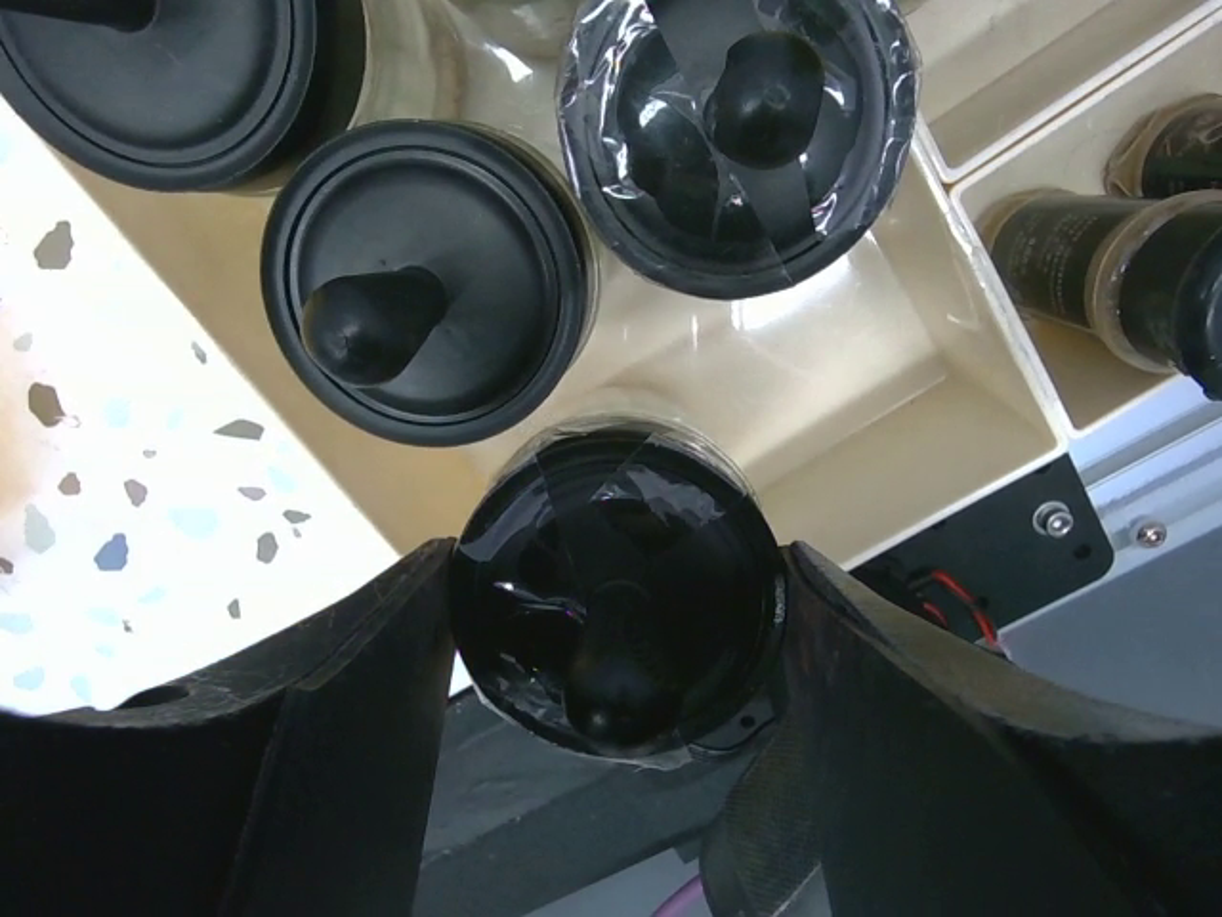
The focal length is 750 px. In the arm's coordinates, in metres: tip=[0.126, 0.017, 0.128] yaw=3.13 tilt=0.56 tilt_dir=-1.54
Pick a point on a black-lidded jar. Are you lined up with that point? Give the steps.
Black-lidded jar: at (583, 581)
Going straight down, the gripper lands at: (632, 415)
Gap right in the picture ≈ -0.005 m
Gap up in the picture ≈ 0.007 m, after correcting for the viewing angle (in raw pixels, the point is below the landing spot)
Picture right, in the arm's axes = (cos(yaw), sin(yaw)) = (cos(3.13), sin(3.13)) = (-1.000, 0.012)
Picture up, in the arm's axes = (-sin(yaw), cos(yaw)) = (-0.012, -1.000)
Move = gap right × picture right + gap up × picture up = -0.005 × (-1.000, 0.012) + 0.007 × (-0.012, -1.000) = (0.005, -0.007) m
Target = tip + move = (0.126, 0.017) + (0.005, -0.007) = (0.131, 0.010) m
Length of the move = √(0.005² + (-0.007)²) = 0.009 m
Lined up (within 0.02 m)? 0.009 < 0.02, so yes
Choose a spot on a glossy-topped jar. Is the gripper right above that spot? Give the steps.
Glossy-topped jar: at (163, 94)
Going straight down, the gripper lands at: (632, 415)
Gap right in the picture ≈ -0.078 m
Gap up in the picture ≈ 0.085 m
Picture right, in the arm's axes = (cos(yaw), sin(yaw)) = (cos(3.13), sin(3.13)) = (-1.000, 0.012)
Picture up, in the arm's axes = (-sin(yaw), cos(yaw)) = (-0.012, -1.000)
Move = gap right × picture right + gap up × picture up = -0.078 × (-1.000, 0.012) + 0.085 × (-0.012, -1.000) = (0.077, -0.086) m
Target = tip + move = (0.126, 0.017) + (0.077, -0.086) = (0.203, -0.069) m
Length of the move = √(0.077² + (-0.086)²) = 0.115 m
Lined up (within 0.02 m)? 0.115 ≥ 0.02, so no
